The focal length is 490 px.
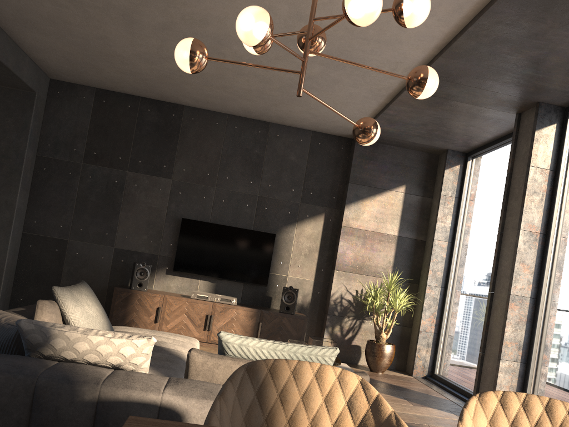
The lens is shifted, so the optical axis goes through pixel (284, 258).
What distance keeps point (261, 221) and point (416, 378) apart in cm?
288

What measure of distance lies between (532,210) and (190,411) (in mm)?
3953

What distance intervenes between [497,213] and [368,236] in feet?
5.56

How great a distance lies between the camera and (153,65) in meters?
5.35

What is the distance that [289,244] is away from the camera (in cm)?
672

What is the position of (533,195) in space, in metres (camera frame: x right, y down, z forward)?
(2.29, -0.58, 4.52)

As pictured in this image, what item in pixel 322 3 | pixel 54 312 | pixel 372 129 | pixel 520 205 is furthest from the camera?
pixel 520 205

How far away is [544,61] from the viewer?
12.5 ft

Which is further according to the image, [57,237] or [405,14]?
[57,237]

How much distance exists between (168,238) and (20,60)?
2629 millimetres

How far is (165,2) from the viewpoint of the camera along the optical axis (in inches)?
156

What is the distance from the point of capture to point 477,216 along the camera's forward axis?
19.6 feet

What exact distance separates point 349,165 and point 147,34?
3189 mm

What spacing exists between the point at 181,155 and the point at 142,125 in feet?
2.08

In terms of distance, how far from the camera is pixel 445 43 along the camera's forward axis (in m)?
3.87

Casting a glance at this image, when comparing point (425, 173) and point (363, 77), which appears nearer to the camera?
point (363, 77)

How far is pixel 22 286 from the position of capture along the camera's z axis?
20.8 ft

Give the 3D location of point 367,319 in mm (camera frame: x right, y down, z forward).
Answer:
(1124, 831, 6639)

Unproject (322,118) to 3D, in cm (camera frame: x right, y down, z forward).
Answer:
(47, -177, 618)

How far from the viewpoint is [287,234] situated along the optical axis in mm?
6722

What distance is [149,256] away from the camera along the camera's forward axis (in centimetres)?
651

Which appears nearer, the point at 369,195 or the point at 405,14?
the point at 405,14

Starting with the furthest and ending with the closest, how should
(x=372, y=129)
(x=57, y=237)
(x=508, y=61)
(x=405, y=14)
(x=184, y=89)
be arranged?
(x=57, y=237) > (x=184, y=89) > (x=508, y=61) > (x=372, y=129) > (x=405, y=14)
